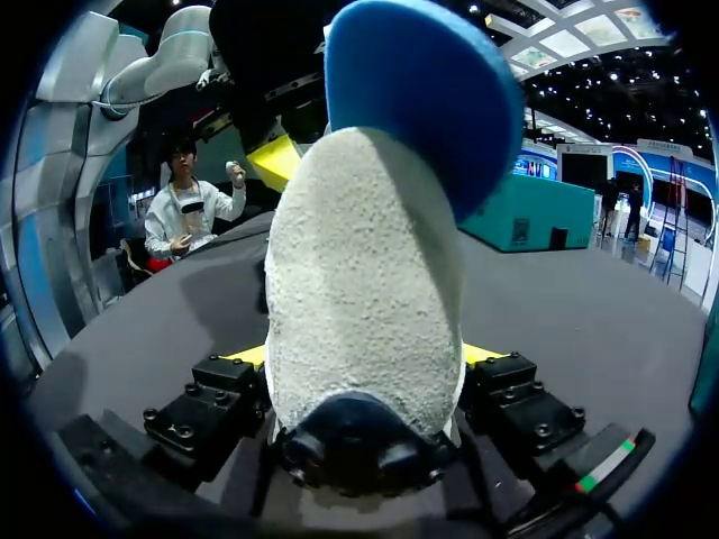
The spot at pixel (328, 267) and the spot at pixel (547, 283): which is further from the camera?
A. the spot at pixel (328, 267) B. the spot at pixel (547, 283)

B.

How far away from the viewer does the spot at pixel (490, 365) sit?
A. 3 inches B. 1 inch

A.

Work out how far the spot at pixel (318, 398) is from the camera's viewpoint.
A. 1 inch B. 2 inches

B.

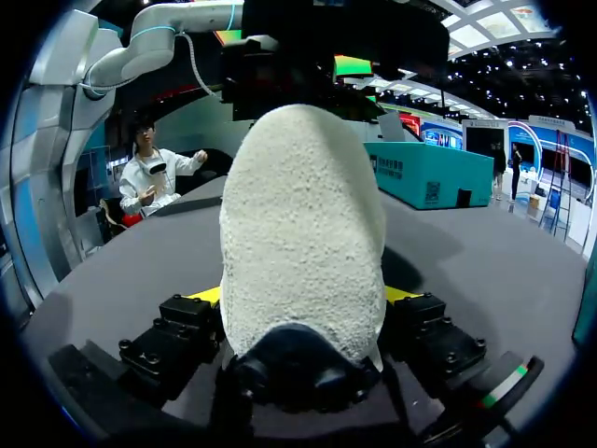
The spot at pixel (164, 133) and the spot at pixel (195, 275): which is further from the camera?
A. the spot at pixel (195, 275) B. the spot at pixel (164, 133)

B.

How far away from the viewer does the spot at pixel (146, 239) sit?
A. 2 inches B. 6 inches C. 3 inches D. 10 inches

D.

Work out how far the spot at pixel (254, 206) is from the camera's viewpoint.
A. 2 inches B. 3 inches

B.

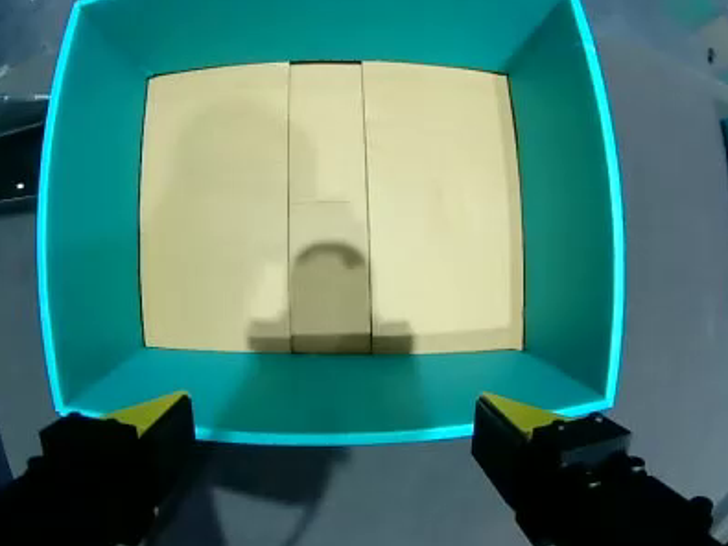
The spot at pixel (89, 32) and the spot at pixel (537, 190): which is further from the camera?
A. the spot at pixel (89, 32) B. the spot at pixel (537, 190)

B.

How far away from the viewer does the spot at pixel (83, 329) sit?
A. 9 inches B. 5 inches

A.

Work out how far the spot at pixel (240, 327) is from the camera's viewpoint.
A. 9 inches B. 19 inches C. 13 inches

C.

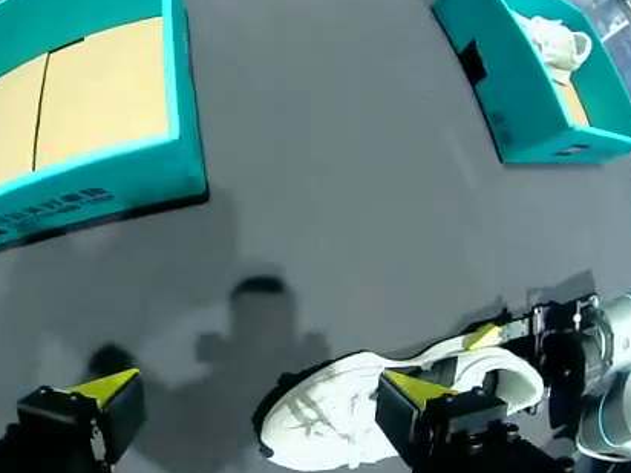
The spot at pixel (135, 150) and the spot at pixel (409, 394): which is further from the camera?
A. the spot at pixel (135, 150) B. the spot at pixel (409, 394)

A.

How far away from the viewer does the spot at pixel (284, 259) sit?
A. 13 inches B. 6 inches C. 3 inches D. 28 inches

A.

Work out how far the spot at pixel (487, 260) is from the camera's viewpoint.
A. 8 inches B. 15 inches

B.

